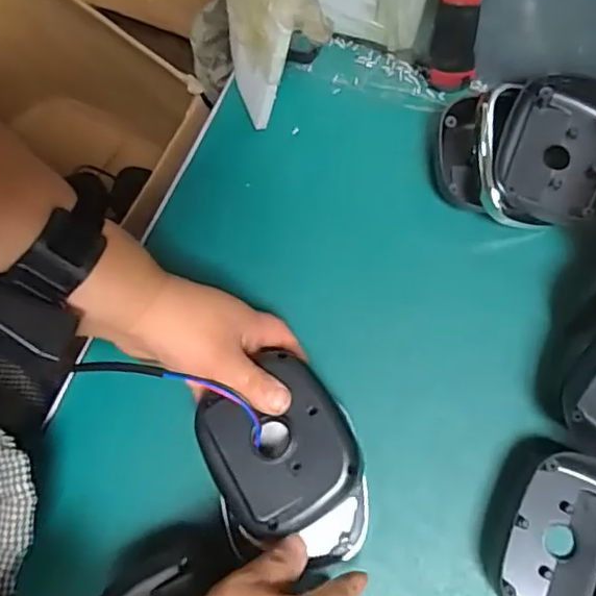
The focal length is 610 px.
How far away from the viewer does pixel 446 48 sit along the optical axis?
0.461 meters

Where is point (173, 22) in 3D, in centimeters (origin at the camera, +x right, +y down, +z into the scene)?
(-23.9, -53.0, 113.3)

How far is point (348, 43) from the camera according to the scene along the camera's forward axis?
550 millimetres

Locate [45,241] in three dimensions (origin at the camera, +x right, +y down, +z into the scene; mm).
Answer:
(-142, -33, 344)

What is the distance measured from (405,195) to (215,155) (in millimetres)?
179

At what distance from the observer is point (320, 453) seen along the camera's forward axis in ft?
1.330

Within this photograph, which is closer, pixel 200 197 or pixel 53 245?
pixel 53 245

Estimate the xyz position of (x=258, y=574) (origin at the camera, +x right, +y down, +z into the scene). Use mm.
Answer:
(-21, 151, 349)

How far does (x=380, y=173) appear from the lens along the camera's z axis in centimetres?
54.2

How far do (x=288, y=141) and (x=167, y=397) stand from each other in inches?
9.71

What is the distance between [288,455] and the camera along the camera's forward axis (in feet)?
1.335

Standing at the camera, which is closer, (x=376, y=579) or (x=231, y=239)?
(x=376, y=579)

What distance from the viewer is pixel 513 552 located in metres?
0.448

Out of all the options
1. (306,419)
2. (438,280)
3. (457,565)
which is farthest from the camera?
(438,280)

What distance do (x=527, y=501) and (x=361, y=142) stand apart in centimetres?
32.0

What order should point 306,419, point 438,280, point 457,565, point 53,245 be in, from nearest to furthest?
point 53,245 → point 306,419 → point 457,565 → point 438,280

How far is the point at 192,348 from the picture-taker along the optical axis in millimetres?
397

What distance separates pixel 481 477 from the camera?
1.565 feet

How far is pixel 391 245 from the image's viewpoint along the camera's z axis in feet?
1.836

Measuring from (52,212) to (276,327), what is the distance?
178mm

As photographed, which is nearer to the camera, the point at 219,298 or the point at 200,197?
the point at 219,298

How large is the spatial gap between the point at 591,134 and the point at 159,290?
0.360 meters

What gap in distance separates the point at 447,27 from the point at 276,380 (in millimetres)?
292
